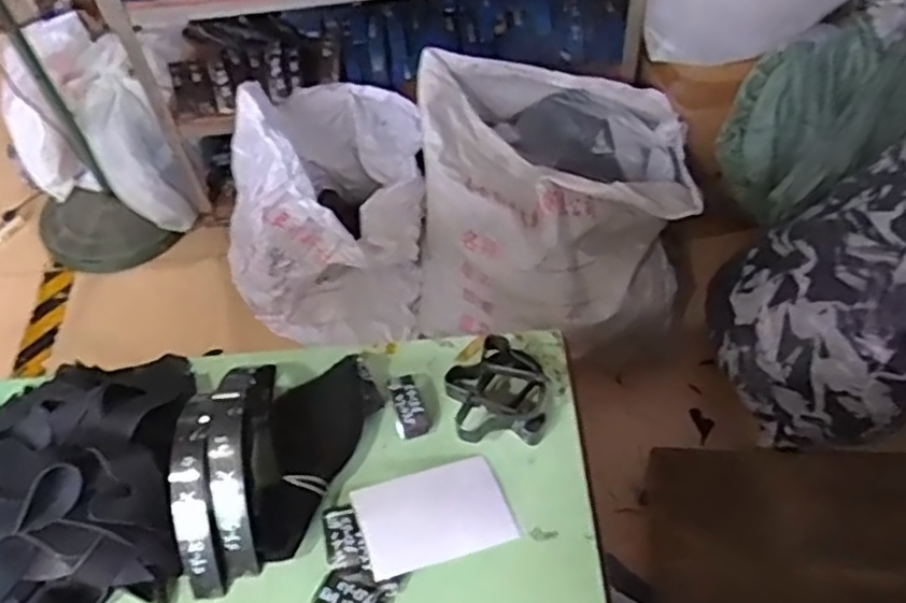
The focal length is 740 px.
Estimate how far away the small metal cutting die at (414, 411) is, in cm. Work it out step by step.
Edge pixels: (404, 375), (420, 437)
Actual span ≈ 7.3 cm
Span in pixels = √((420 - 404)² + (437 - 375)²) = 64 px
Distance = focal length × actual span / span in pixels = 740 × 7.3 / 64 = 84.4 cm
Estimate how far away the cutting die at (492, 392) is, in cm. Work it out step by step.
Edge pixels: (483, 338), (483, 438)
Actual span ≈ 11.5 cm
Span in pixels = 438 - 338 = 100 px
Distance = focal length × actual span / span in pixels = 740 × 11.5 / 100 = 85.1 cm
